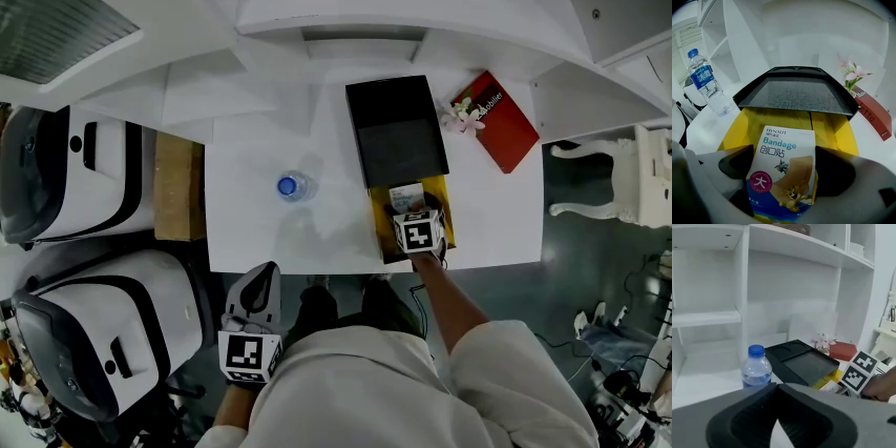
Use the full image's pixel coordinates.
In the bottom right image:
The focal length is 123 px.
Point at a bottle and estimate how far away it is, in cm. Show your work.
Location: (755, 367)
Opposite edges: (742, 366), (770, 366)
Size in the image = 770 − 742 = 28 px
True size ≈ 5.5 cm
Depth = focal length × true size ÷ size in the image = 123 × 5.5 ÷ 28 = 24.2 cm
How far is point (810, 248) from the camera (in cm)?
43.2
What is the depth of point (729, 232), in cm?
27.2
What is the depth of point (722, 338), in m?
0.62
